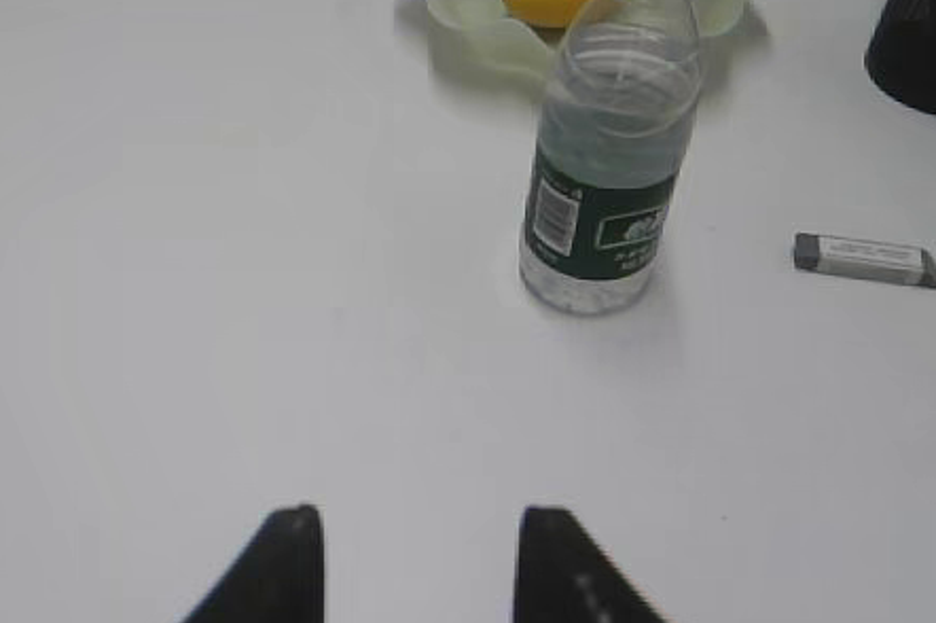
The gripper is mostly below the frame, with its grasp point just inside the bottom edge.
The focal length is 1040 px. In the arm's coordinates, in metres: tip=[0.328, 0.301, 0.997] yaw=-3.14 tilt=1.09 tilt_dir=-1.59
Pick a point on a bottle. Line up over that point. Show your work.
Bottle: at (617, 151)
Going straight down, the gripper lands: below the picture
Error right in the picture ≈ 0.083 m
Error up in the picture ≈ 0.247 m
Picture right, in the arm's axes = (cos(yaw), sin(yaw)) = (cos(-3.14), sin(-3.14)) = (-1.000, -0.002)
Picture up, in the arm's axes = (-sin(yaw), cos(yaw)) = (0.002, -1.000)
Move = error right × picture right + error up × picture up = 0.083 × (-1.000, -0.002) + 0.247 × (0.002, -1.000) = (-0.083, -0.247) m
Target = tip + move = (0.328, 0.301) + (-0.083, -0.247) = (0.245, 0.054) m
Distance to move = √((-0.083)² + (-0.247)²) = 0.261 m
Already lined up (within 0.02 m)? 0.261 ≥ 0.02, so no
